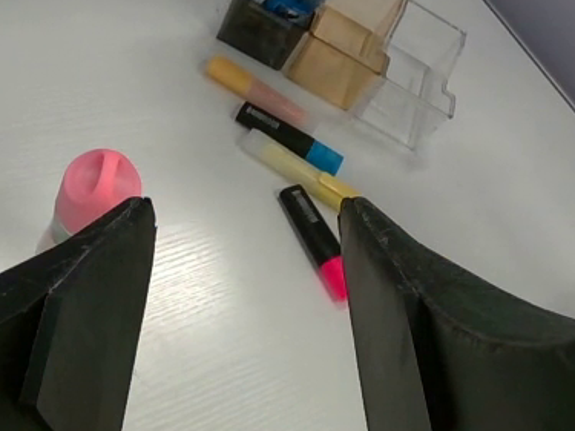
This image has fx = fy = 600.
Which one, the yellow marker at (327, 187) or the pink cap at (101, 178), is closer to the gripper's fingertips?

The pink cap

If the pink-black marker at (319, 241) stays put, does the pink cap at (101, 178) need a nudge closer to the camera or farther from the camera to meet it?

Farther

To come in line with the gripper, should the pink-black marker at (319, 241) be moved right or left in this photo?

Left

